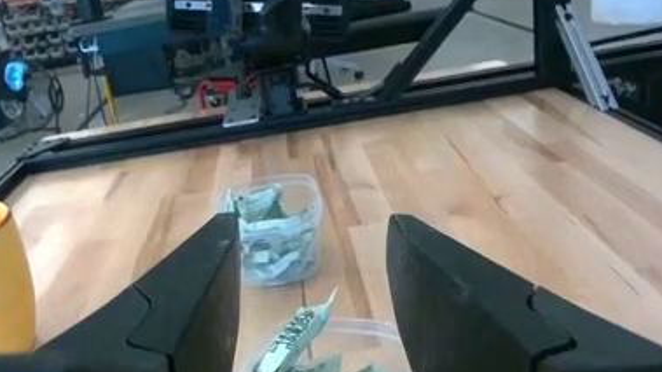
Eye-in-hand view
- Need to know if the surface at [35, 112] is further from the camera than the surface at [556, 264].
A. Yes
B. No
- A
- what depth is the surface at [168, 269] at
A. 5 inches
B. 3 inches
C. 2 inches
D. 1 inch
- B
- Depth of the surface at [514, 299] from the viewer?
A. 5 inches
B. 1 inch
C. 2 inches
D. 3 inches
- D
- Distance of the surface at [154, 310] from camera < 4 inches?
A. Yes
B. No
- A
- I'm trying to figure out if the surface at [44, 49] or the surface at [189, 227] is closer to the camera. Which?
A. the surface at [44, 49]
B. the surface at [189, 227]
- B
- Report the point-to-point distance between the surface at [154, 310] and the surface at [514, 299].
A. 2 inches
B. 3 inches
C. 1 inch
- A
